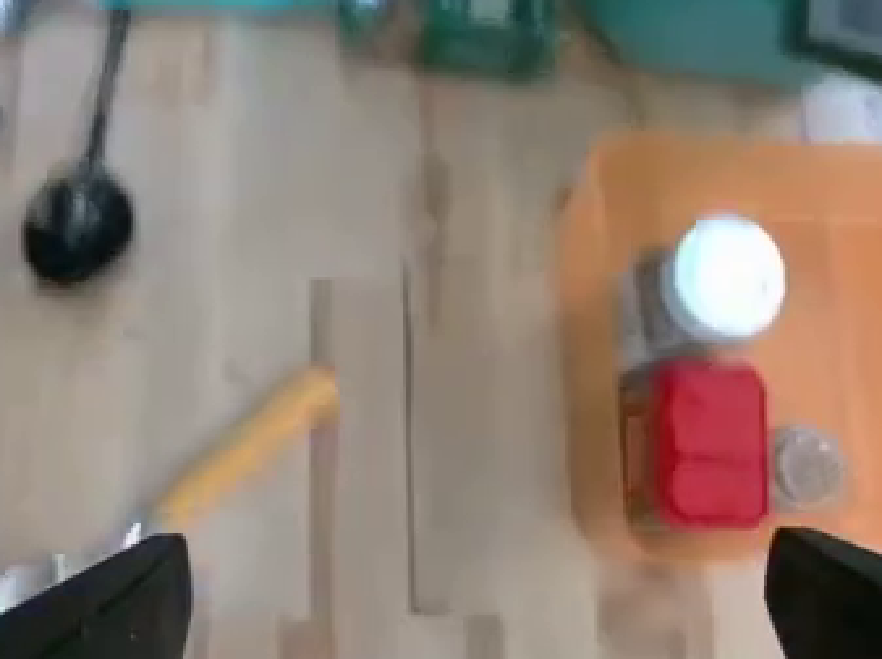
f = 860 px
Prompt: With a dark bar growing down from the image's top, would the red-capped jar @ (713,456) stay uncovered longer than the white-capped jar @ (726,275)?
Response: Yes.

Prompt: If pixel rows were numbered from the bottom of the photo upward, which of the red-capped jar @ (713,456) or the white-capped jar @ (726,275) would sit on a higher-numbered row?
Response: The white-capped jar.

